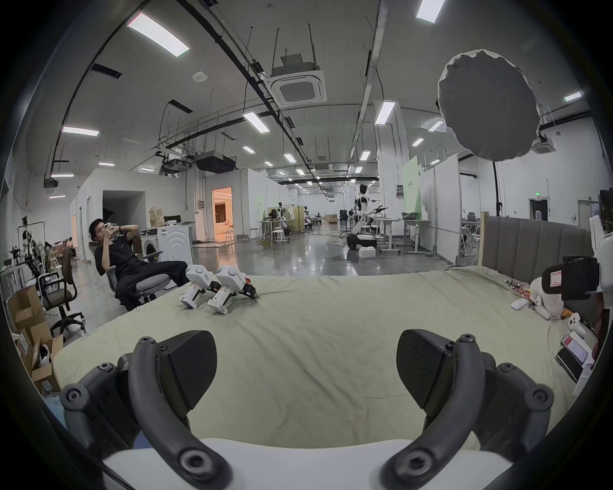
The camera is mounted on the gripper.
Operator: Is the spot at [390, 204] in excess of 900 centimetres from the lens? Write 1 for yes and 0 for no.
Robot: 0
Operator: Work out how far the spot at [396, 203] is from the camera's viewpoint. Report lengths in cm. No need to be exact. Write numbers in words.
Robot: five hundred thirty centimetres
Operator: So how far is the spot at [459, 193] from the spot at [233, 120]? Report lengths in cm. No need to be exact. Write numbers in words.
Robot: five hundred thirty centimetres
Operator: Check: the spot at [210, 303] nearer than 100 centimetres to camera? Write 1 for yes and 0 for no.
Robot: 1
